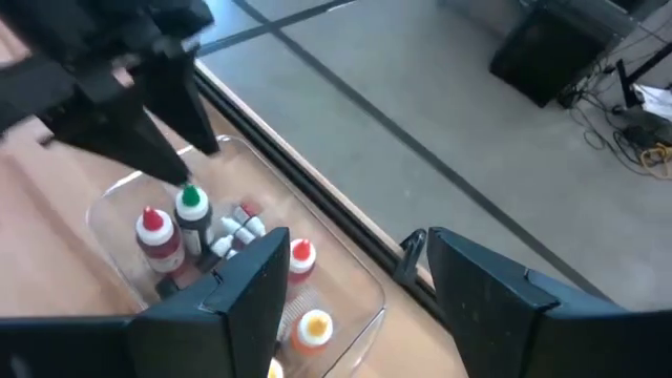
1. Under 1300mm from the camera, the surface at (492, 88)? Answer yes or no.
no
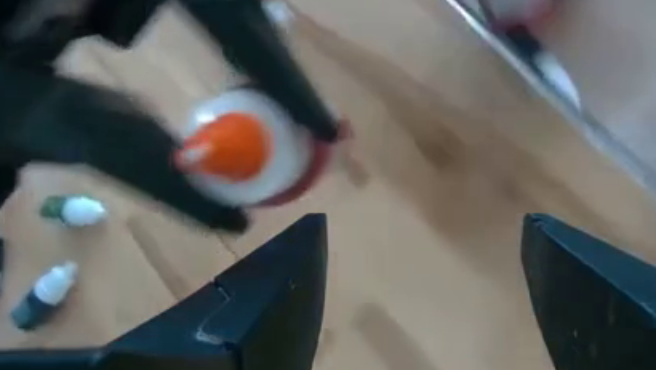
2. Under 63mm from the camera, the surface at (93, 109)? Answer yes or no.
no
